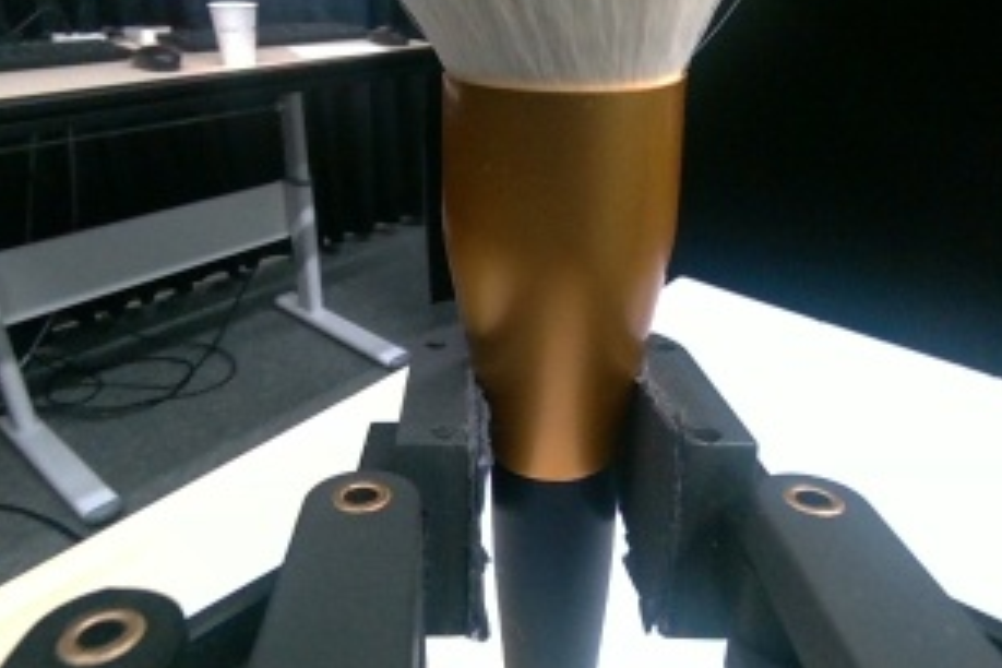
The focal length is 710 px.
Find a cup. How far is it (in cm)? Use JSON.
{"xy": [234, 11], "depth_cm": 112.1}
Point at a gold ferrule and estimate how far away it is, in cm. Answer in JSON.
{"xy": [561, 158], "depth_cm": 7.0}
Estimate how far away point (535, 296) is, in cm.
7.9
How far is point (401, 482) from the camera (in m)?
0.072
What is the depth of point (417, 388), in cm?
8.8
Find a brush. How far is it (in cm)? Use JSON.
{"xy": [564, 27], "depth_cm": 6.3}
